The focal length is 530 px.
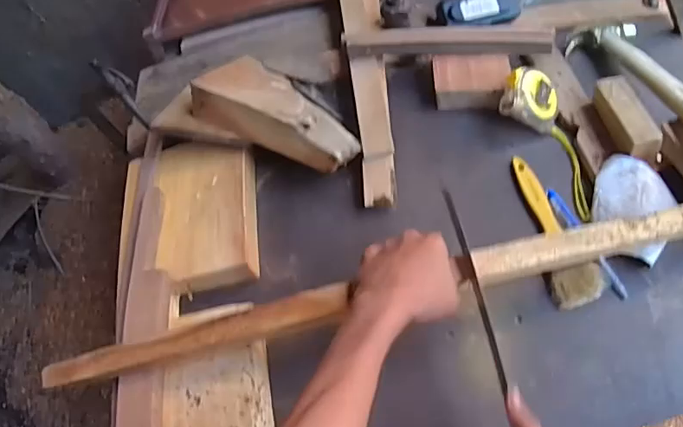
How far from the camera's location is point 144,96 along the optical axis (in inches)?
30.01

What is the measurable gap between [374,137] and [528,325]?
0.847 feet

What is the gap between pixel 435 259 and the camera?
417mm

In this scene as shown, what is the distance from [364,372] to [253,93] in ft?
1.177

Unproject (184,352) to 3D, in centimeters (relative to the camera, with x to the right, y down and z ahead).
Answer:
(-14.1, 11.8, 44.6)

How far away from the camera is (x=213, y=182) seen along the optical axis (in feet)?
1.939

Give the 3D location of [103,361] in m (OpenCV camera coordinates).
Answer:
(-0.235, 0.133, 0.465)

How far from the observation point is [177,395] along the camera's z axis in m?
0.474

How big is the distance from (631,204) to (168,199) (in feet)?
1.674

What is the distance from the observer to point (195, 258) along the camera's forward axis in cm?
55.0

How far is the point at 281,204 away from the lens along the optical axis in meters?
0.603

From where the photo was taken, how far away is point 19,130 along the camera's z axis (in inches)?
50.29

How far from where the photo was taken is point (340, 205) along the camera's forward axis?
582mm

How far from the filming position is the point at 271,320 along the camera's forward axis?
0.440m

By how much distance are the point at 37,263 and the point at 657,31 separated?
1.719 meters

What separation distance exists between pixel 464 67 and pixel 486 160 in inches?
4.87

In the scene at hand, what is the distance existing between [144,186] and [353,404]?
40.0 centimetres

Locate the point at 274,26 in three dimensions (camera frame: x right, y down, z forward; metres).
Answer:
(-0.102, -0.277, 0.749)
